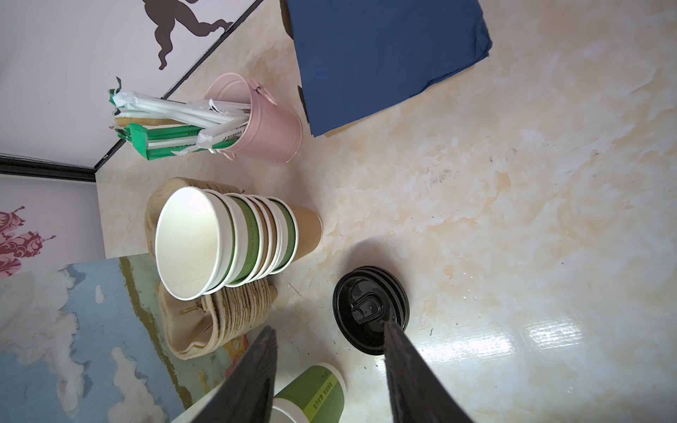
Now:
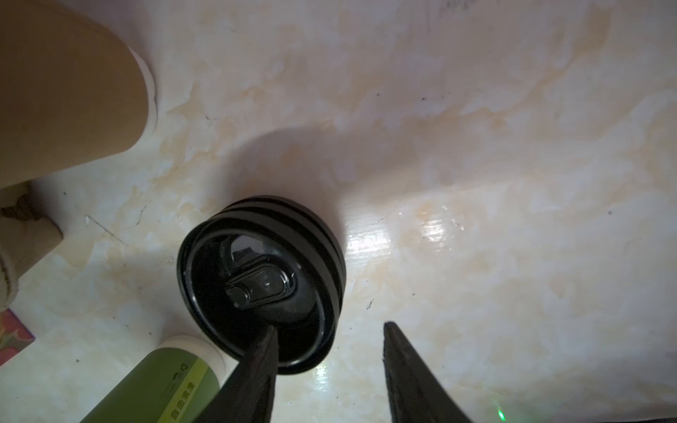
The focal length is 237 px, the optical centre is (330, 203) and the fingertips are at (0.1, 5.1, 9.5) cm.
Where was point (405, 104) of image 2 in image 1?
[425, 220]
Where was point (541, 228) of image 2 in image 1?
[522, 276]
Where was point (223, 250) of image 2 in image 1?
[350, 291]
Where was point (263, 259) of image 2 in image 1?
[369, 294]
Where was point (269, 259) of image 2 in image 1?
[371, 294]
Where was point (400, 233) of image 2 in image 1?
[437, 284]
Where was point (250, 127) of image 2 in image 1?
[358, 237]
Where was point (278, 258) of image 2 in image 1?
[375, 294]
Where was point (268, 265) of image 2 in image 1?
[371, 297]
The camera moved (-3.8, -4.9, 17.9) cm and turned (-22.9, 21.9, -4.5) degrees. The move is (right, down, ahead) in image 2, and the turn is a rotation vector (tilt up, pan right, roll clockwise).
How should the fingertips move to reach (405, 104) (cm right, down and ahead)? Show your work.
Match in image 1: (425, 220)
Lens distortion: small
Without the rotation = (425, 220) rotated by (22.9, -21.9, 4.5) degrees = (333, 127)
Disparity in x = 333 − 405 = -72 px
Pixels from centre = 333 − 330 = 3 px
Depth = (focal length × move right − pixels from centre × move ahead) ÷ disparity = (237 × (-3.8) − 3 × 17.9) ÷ (-72) = (-900.6 − 53.7) ÷ (-72) = -954.3 ÷ (-72) = 13.3 cm
Right of the camera ≈ 4.2 cm
Down from the camera ≈ -5.2 cm
From the fingertips = (right, down, depth) − fingertips = (4.2, -5.2, 13.3) − (0.1, 5.1, 9.5) = (4.1, -10.3, 3.8) cm
Would the fingertips close on that exact spot? no
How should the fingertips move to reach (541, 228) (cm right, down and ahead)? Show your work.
Match in image 1: (522, 276)
Lens distortion: small
Without the rotation = (522, 276) rotated by (22.9, -21.9, 4.5) degrees = (397, 182)
Disparity in x = 397 − 541 = -144 px
Pixels from centre = 397 − 330 = 67 px
Depth = (focal length × move right − pixels from centre × move ahead) ÷ disparity = (237 × (-3.8) − 67 × 17.9) ÷ (-144) = (-900.6 − 1199.3) ÷ (-144) = -2099.9 ÷ (-144) = 14.6 cm
Right of the camera = (x − centre x) × depth ÷ focal length = (541 − 330) × 14.6 ÷ 237 = 13.0 cm
Down from the camera = (y − centre y) × depth ÷ focal length = (228 − 203) × 14.6 ÷ 237 = 1.5 cm
From the fingertips = (right, down, depth) − fingertips = (13.0, 1.5, 14.6) − (0.1, 5.1, 9.5) = (12.9, -3.6, 5.1) cm
Would the fingertips close on that exact spot? no
